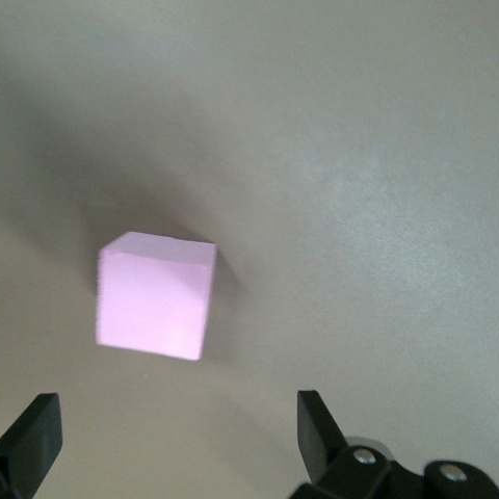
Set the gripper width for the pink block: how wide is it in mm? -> Roughly 66 millimetres.
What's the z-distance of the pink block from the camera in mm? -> Roughly 233 millimetres.
